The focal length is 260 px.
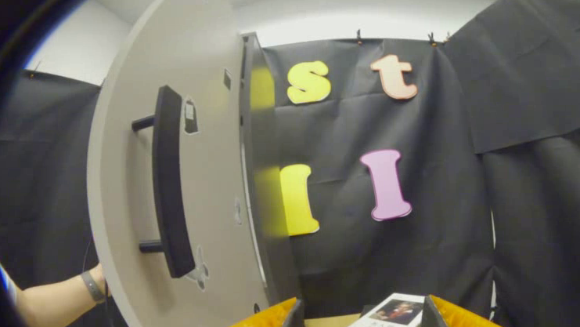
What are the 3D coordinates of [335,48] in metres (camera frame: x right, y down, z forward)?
(0.167, -0.613, 1.048)

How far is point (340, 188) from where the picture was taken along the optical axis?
910mm

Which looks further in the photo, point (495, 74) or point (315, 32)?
point (315, 32)

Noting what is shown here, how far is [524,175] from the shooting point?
0.531 m

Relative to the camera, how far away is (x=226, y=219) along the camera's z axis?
1.130 ft

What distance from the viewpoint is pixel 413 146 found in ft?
2.795

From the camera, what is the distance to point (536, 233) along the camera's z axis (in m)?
0.472

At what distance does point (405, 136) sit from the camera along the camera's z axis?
867 mm

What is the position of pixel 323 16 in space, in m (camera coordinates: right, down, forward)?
(0.101, -0.872, 1.101)

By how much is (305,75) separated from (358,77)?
223 millimetres

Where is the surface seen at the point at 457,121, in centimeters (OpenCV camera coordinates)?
(63.4, -21.5, 81.5)

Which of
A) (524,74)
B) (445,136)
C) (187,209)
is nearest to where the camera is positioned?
(187,209)

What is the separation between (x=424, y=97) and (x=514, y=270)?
33.70 inches

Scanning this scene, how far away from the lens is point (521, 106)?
519 mm

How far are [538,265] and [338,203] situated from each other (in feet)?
2.563

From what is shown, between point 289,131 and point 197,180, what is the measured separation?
0.748 meters

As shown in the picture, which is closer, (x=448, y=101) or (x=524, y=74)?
(x=524, y=74)

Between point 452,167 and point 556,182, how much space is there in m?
0.421

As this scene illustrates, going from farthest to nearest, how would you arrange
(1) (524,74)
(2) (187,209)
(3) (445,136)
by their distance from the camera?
(3) (445,136), (1) (524,74), (2) (187,209)

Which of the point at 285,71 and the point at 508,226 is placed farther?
the point at 285,71

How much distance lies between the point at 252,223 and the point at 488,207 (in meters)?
0.871

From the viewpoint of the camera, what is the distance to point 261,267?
44.5cm

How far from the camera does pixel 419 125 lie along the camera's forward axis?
0.855 meters
